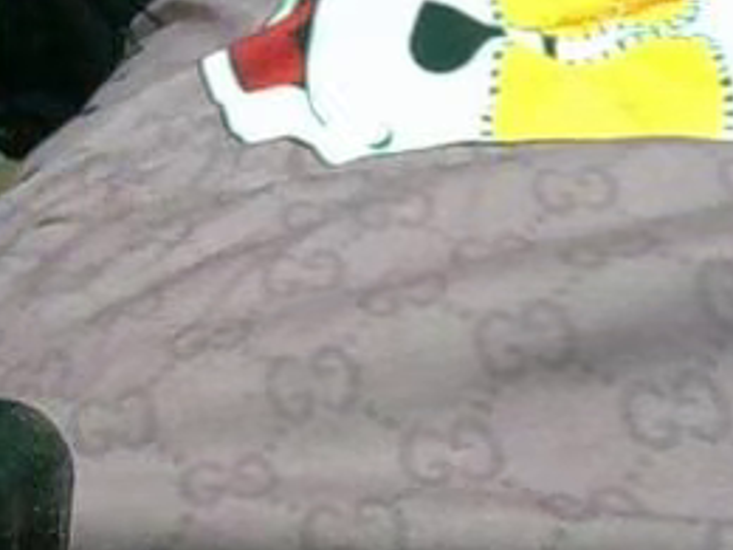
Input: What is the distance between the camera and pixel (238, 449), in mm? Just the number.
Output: 188
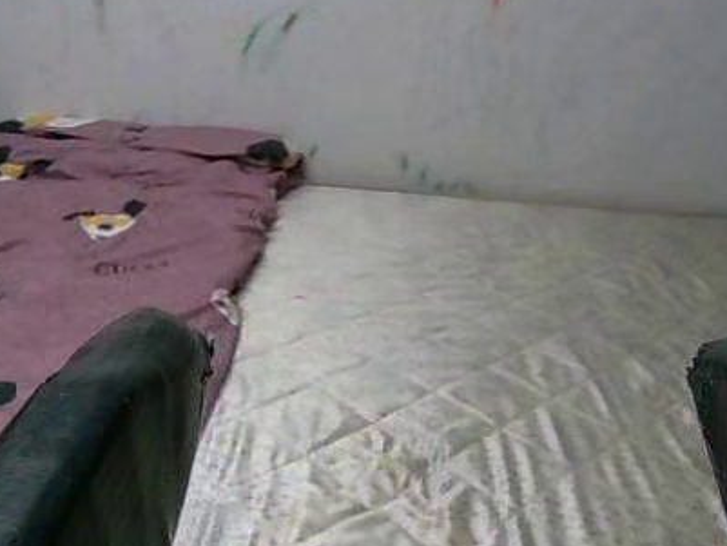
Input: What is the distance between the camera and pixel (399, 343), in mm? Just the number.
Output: 960
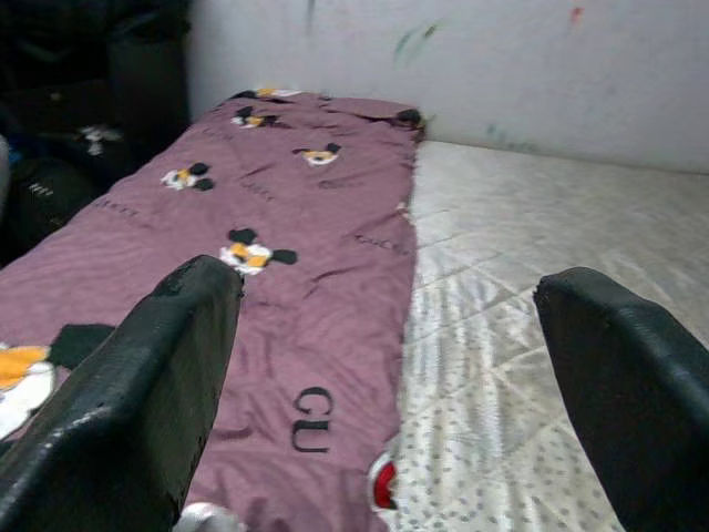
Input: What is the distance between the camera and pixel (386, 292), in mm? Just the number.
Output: 706
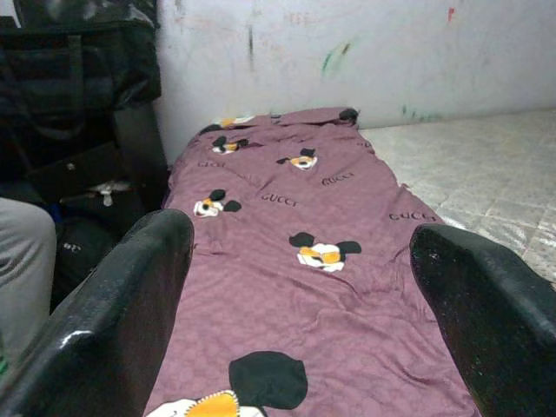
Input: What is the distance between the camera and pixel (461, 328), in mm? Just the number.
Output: 77
